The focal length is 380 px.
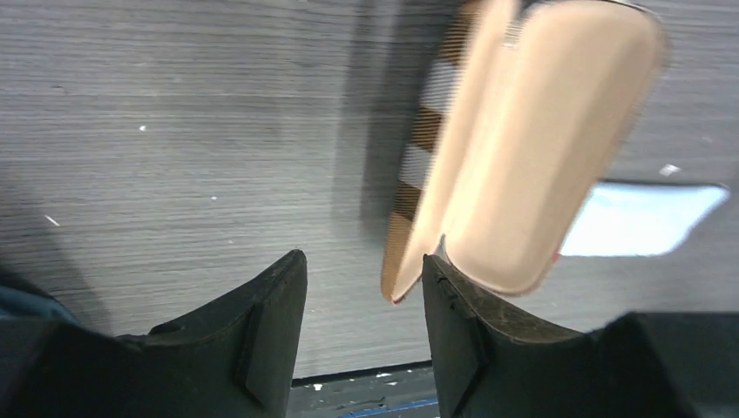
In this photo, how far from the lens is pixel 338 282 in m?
0.250

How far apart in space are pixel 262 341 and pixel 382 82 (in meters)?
0.131

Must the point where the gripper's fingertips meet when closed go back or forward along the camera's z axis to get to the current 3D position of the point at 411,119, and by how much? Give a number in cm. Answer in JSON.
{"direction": "forward", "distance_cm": 4.1}

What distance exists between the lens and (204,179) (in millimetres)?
186

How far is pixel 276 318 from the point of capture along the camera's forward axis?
0.097 m

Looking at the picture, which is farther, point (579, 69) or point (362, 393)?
point (362, 393)

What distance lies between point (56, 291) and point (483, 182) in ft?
0.796

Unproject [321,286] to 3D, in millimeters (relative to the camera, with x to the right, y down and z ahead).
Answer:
(-32, 49, 248)

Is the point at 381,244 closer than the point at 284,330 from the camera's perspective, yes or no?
No

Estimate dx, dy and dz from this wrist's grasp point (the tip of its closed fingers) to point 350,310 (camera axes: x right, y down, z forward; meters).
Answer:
(-0.011, 0.053, 0.120)

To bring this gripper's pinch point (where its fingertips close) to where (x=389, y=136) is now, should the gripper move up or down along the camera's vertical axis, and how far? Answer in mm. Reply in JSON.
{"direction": "up", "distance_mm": 56}

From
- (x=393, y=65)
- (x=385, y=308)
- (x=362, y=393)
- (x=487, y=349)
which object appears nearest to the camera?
(x=487, y=349)

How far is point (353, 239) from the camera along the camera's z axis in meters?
0.230

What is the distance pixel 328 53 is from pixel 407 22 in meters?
0.037

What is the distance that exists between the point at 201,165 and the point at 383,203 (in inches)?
3.85

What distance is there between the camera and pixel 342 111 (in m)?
0.180

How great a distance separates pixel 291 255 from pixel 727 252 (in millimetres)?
402

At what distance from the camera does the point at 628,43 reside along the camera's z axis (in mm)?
163

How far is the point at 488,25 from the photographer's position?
155 mm

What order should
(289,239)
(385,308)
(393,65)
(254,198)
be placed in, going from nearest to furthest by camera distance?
(393,65), (254,198), (289,239), (385,308)

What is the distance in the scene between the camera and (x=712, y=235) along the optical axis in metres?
0.312

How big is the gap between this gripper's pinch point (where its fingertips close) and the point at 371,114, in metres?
0.074

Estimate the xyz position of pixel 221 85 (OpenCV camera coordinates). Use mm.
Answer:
(-63, -54, 161)

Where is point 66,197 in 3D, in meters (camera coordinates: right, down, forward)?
(-0.143, -0.007, 0.176)

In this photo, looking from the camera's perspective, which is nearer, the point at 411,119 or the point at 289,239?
the point at 411,119

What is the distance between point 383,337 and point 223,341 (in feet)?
0.818

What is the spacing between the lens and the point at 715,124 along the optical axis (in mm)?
237
